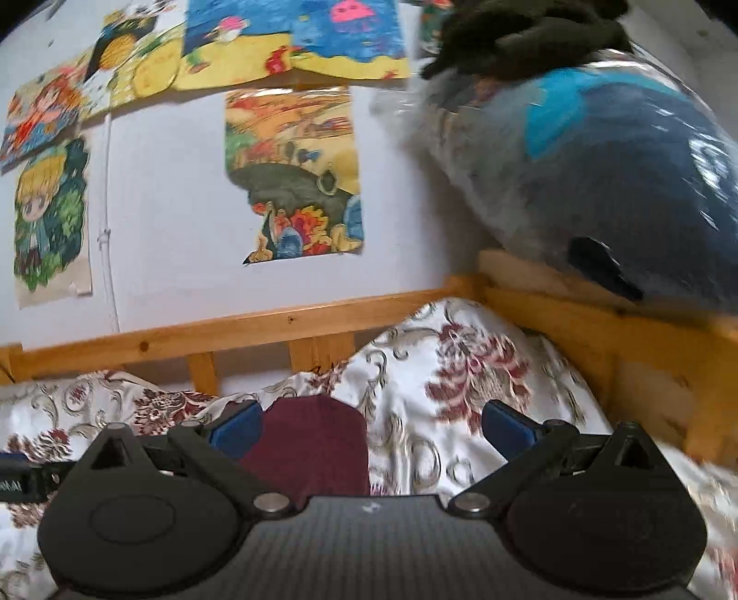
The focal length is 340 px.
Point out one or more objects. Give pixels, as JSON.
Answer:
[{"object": "dark cloth", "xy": [530, 32]}]

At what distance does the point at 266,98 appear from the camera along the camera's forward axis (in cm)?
56.6

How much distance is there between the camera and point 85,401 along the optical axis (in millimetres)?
423

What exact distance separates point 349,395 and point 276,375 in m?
0.188

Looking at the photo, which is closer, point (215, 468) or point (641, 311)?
point (215, 468)

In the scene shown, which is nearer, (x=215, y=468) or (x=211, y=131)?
(x=215, y=468)

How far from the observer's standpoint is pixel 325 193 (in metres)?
0.632

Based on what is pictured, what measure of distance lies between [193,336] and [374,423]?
13.94 inches

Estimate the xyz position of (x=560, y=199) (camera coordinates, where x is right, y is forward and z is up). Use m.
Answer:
(0.207, 0.322, 0.134)

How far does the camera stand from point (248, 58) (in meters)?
0.525

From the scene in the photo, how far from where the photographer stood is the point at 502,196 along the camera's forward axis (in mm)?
427

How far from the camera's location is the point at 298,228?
2.072 ft

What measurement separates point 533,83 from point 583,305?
31.0cm

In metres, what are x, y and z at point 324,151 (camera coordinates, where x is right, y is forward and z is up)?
(-0.097, 0.614, 0.336)

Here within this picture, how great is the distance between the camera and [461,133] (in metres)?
0.454

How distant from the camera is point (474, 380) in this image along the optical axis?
0.433 metres

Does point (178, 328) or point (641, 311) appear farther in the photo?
point (178, 328)

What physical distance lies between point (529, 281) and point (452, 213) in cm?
25.3
